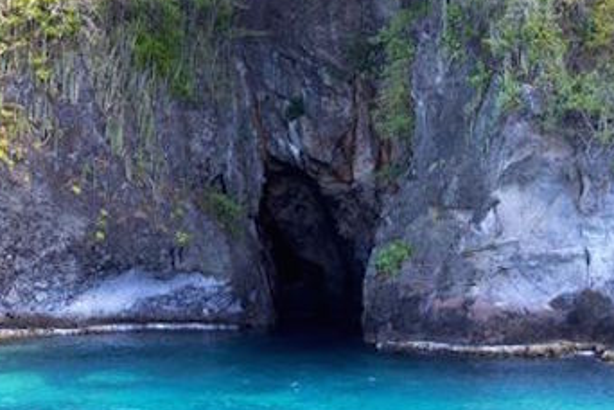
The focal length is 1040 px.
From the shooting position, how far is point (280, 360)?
1865 centimetres

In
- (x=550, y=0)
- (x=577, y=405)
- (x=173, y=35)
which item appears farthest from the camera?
(x=173, y=35)

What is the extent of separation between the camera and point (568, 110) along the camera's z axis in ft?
61.5

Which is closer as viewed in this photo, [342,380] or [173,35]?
[342,380]

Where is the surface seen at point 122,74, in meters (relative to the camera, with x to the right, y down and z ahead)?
(-3.96, -2.80, 22.21)

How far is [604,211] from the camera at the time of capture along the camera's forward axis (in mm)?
18915

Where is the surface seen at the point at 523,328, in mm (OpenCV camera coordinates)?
(3908, 2220, 18853)

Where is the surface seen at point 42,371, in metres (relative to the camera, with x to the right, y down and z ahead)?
(-4.23, 2.65, 16.53)

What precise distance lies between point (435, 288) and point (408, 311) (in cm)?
71

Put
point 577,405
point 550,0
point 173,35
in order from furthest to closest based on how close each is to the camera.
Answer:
point 173,35, point 550,0, point 577,405

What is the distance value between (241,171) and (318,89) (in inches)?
104

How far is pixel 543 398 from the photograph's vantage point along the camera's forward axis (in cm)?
1503

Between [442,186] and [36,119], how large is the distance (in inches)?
331

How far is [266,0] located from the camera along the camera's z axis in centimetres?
2438

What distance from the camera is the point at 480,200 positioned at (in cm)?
1928

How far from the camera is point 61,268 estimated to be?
21.0 m

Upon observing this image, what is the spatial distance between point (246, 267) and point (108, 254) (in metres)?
3.43

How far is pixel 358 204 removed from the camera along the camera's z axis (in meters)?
24.3

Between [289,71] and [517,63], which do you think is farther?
[289,71]

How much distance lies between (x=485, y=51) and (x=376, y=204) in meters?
5.02

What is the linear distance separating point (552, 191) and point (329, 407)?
6837 mm

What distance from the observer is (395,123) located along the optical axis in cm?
2147
